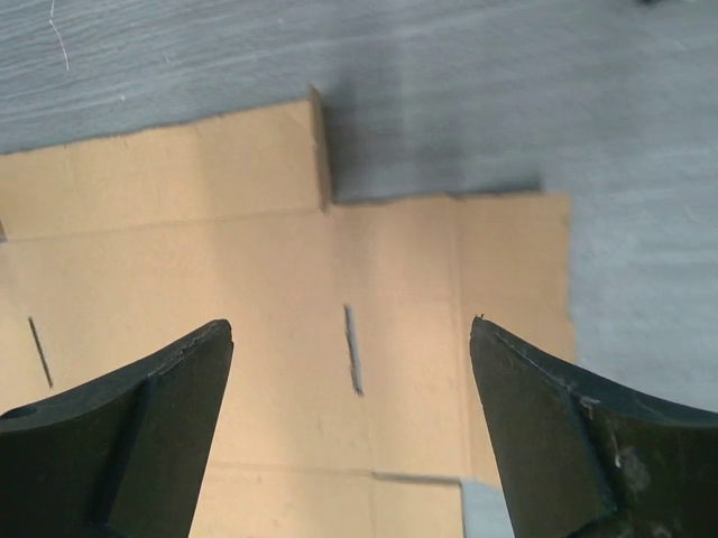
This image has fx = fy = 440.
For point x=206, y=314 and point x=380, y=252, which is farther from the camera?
point x=206, y=314
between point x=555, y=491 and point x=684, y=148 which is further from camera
point x=684, y=148
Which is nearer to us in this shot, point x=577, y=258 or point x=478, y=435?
point x=577, y=258
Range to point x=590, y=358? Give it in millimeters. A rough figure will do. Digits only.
239
